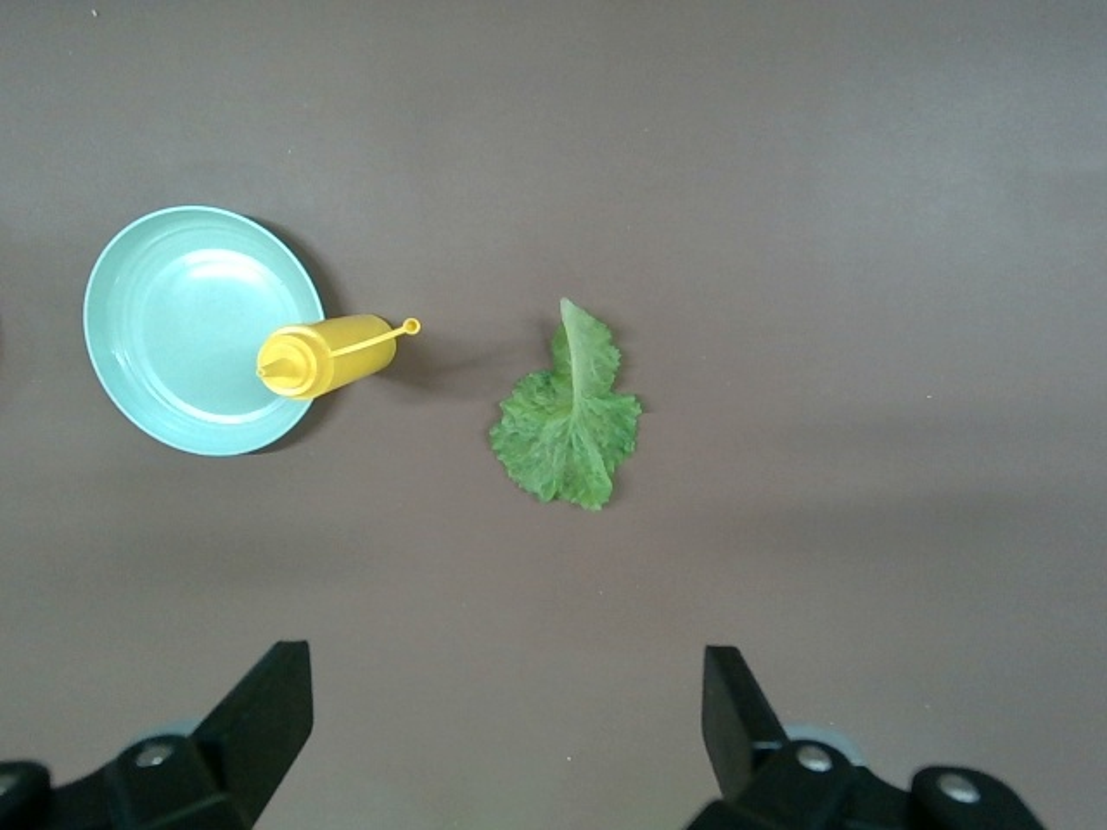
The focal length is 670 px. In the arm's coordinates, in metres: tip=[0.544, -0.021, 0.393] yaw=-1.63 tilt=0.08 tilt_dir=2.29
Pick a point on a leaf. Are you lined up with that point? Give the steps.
Leaf: at (563, 436)
Where the gripper would land: (567, 409)
Gap right in the picture ≈ -0.004 m
Gap up in the picture ≈ -0.022 m
Picture right, in the arm's axes = (cos(yaw), sin(yaw)) = (cos(-1.63), sin(-1.63)) = (-0.059, -0.998)
Picture up, in the arm's axes = (-sin(yaw), cos(yaw)) = (0.998, -0.059)
Move = gap right × picture right + gap up × picture up = -0.004 × (-0.059, -0.998) + (-0.022) × (0.998, -0.059) = (-0.022, 0.005) m
New position = tip + move = (0.544, -0.021) + (-0.022, 0.005) = (0.522, -0.016) m
Length of the move = √((-0.022)² + 0.005²) = 0.023 m
Lined up (within 0.02 m)? 0.023 ≥ 0.02, so no
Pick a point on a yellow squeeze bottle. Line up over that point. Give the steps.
Yellow squeeze bottle: at (313, 358)
Where the gripper would land: (567, 409)
Gap right in the picture ≈ -0.148 m
Gap up in the picture ≈ 0.054 m
Picture right, in the arm's axes = (cos(yaw), sin(yaw)) = (cos(-1.63), sin(-1.63)) = (-0.059, -0.998)
Picture up, in the arm's axes = (-sin(yaw), cos(yaw)) = (0.998, -0.059)
Move = gap right × picture right + gap up × picture up = -0.148 × (-0.059, -0.998) + 0.054 × (0.998, -0.059) = (0.063, 0.145) m
New position = tip + move = (0.544, -0.021) + (0.063, 0.145) = (0.607, 0.124) m
Length of the move = √(0.063² + 0.145²) = 0.158 m
Lined up to begin with (within 0.02 m)? 0.158 ≥ 0.02, so no
